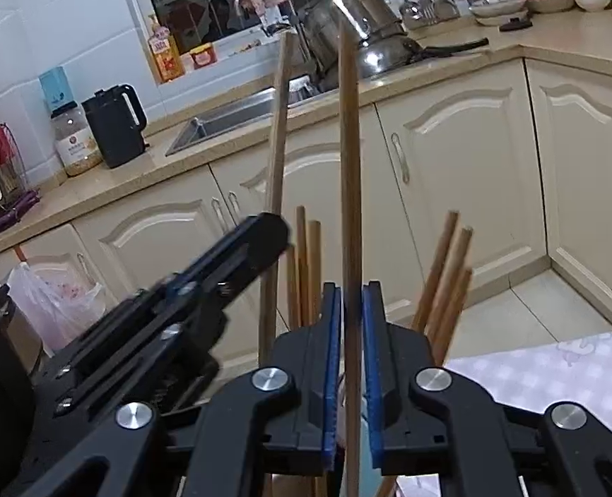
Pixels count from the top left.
### Depth estimate for the point at 584,392, please. (Unit: centimeters) Number only.
27.6

### How long would a straight line from the point at 202,114 to the point at 393,103 be? (Unit: centimeters) Number only.
73.6

### Tell me the distance from the viewpoint to the point at 202,114. (Unit: centimeters) Number only.
144.1

### the point at 565,113 or the point at 362,81 nearer to camera
point at 565,113

### How far is the point at 568,121 from me, looking through this camera? (Unit: centimeters) Number only.
88.4

